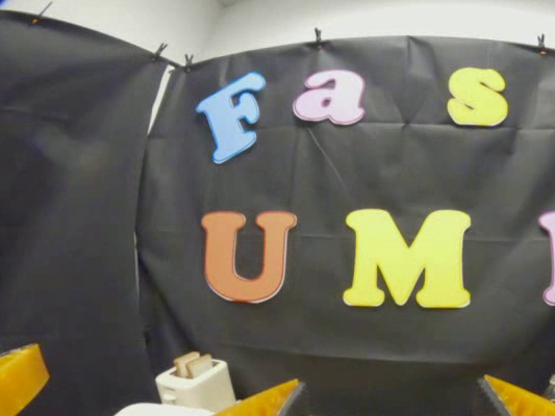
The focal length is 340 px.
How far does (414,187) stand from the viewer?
909mm

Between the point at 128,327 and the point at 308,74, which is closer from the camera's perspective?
the point at 128,327

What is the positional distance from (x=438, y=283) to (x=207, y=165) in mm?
863

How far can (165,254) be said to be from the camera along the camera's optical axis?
1.095 meters

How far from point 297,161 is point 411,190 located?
1.202 ft

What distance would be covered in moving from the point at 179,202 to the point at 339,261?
594mm

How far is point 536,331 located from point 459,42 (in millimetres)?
1150

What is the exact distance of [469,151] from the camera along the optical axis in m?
0.866

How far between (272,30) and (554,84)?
1.148m

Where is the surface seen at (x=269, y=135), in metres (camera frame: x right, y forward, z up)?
(-0.039, 1.095, 0.271)

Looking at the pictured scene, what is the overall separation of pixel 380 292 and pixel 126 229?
2.653ft

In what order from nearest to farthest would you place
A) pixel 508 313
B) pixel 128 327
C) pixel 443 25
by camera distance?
pixel 508 313, pixel 128 327, pixel 443 25

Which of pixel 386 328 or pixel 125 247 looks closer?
pixel 386 328

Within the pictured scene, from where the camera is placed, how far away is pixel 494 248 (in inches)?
30.22

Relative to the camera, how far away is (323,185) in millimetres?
998

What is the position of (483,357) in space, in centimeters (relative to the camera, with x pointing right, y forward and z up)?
(53.0, 67.9, -45.3)

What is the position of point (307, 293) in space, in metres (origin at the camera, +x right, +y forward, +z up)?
(0.081, 0.932, -0.279)

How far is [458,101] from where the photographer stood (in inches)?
36.04

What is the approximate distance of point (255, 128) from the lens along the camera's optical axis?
1122 millimetres

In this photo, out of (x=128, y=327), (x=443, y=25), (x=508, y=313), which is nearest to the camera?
(x=508, y=313)

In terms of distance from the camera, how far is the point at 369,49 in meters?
1.056

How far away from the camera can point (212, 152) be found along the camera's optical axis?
114.8cm

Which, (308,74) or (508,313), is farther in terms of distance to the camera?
(308,74)
